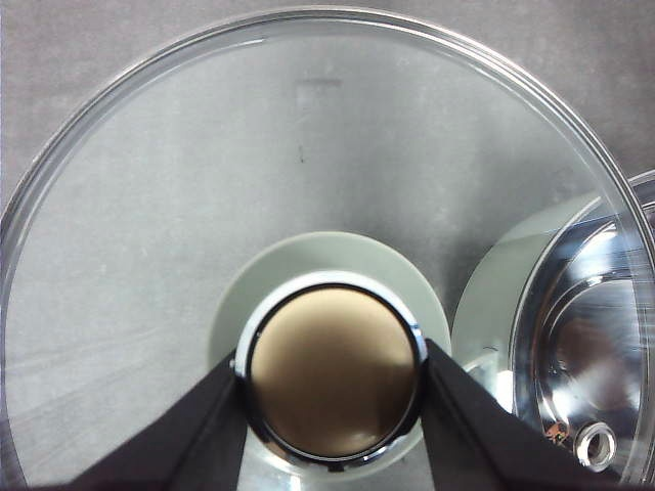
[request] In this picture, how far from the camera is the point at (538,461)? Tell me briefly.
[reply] In this image, the depth of the point at (538,461) is roughly 7.3 centimeters.
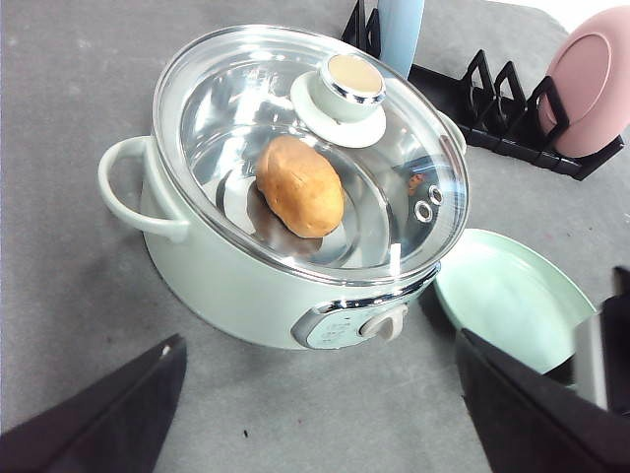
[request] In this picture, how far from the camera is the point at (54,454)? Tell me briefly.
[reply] In this image, the depth of the point at (54,454) is roughly 7.2 centimeters.
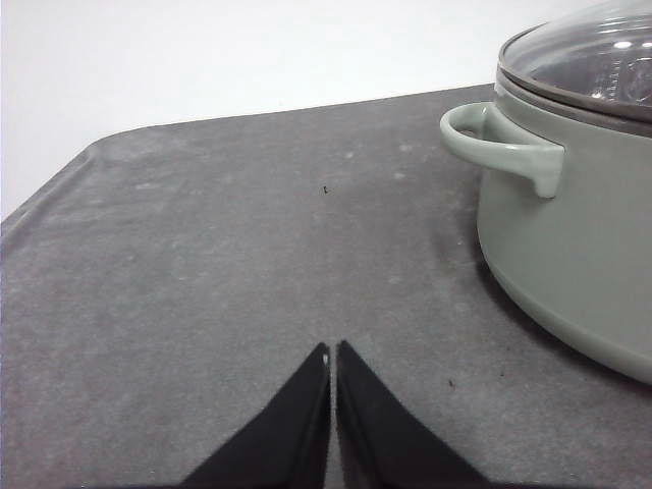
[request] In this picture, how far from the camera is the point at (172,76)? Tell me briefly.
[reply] In this image, the depth of the point at (172,76) is roughly 68.4 centimeters.
